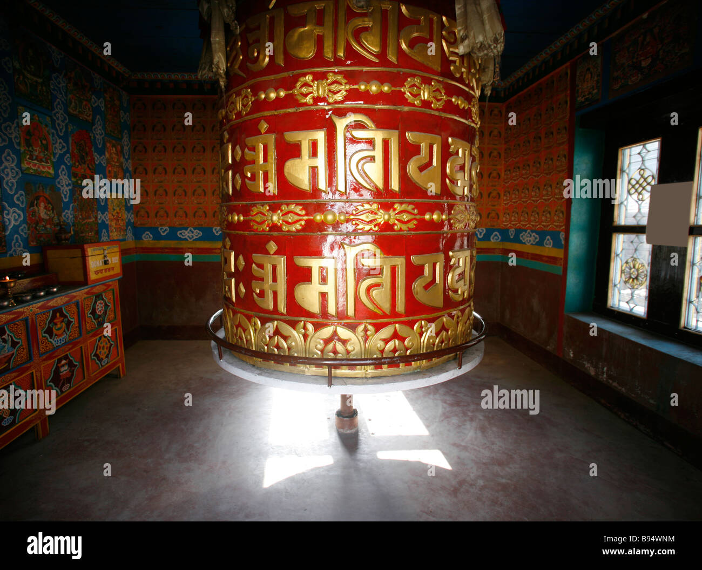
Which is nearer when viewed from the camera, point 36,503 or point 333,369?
point 333,369

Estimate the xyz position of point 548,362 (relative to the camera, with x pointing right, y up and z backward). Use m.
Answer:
(2.50, -0.99, -5.07)

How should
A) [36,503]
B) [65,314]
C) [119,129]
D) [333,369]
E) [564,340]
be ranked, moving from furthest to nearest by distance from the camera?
[119,129]
[564,340]
[65,314]
[36,503]
[333,369]

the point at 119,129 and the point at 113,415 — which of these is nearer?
the point at 113,415

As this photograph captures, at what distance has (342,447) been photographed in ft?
11.1

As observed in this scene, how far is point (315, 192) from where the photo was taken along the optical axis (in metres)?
2.07

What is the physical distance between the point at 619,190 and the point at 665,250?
0.94 metres

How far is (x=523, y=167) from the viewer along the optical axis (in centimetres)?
562

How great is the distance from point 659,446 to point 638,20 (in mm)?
3668

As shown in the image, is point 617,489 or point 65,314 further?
point 65,314

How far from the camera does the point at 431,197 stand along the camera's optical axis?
216 centimetres

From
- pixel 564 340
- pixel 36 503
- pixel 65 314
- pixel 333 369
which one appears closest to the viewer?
pixel 333 369

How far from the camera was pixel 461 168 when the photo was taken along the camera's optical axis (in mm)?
2295

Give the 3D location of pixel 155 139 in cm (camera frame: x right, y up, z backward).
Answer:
(-299, 222, -610)

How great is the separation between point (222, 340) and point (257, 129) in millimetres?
1191

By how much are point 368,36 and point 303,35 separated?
1.08 ft

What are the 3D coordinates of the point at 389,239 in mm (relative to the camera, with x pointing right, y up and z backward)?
(201, 237, -2104)

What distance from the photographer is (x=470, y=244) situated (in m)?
2.49

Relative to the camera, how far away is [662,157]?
3.53 meters

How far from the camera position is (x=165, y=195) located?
6.21 m

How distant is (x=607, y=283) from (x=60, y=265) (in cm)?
587

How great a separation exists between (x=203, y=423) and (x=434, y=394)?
7.91 ft
